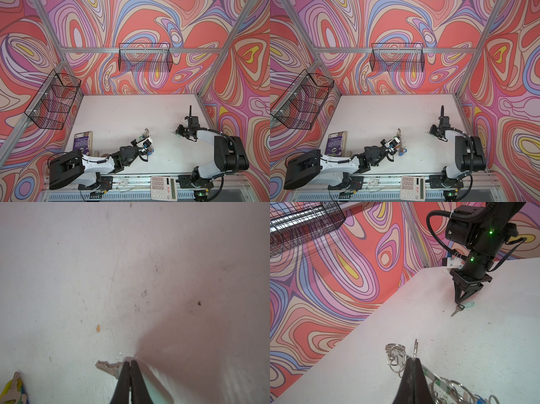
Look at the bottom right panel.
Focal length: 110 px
Let me know how far beyond the white table at (504, 342) the mint-tagged key at (457, 309) sits along the viewing direction.
0.130 m

Let me know how far beyond pixel (476, 275) pixel (402, 337) sits along the viewing direction.
0.109 m

Let me know how far beyond pixel (408, 381) pixel (499, 302) sits along the viewing direction.
0.233 m

I need to know: is pixel (437, 304) over 0.7 m from the camera?
no

Report the depth value at pixel (525, 212).
0.362 m

i need the depth for pixel (415, 209)
0.651 m

